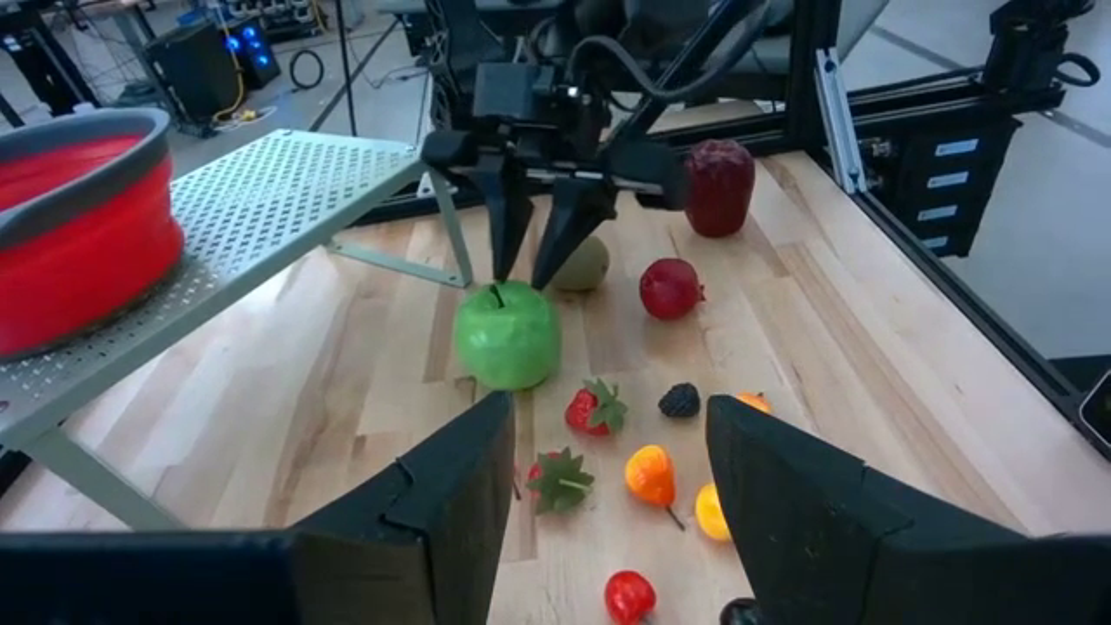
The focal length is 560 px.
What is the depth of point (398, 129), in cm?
332.6
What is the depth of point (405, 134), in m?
3.269
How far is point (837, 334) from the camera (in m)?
0.408
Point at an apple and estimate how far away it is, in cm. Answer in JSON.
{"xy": [507, 339], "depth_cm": 37.7}
